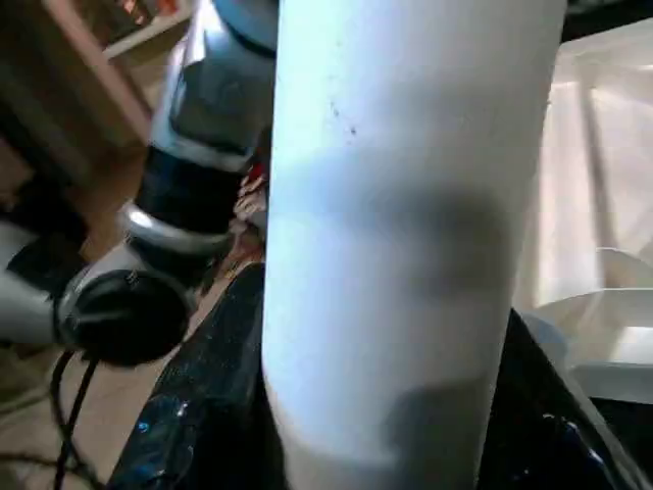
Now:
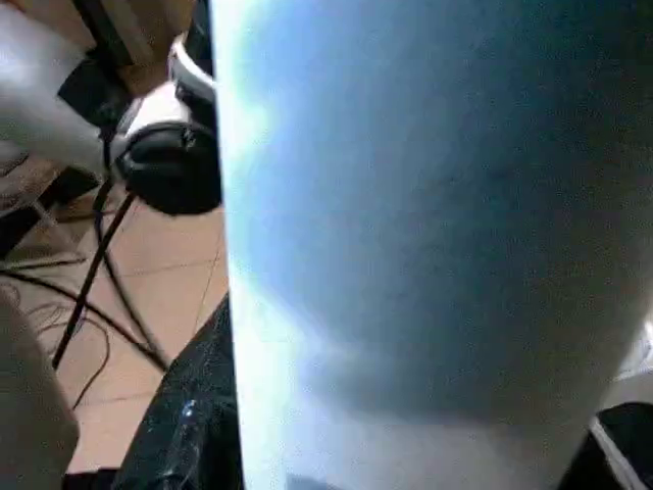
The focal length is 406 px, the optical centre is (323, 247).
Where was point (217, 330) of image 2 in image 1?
on the gripper
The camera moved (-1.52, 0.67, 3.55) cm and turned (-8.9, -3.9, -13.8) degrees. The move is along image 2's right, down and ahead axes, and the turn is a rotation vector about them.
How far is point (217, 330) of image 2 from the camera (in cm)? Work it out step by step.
In image 1: it moves with the camera, so can't triangulate
Depth ≈ 8.0 cm
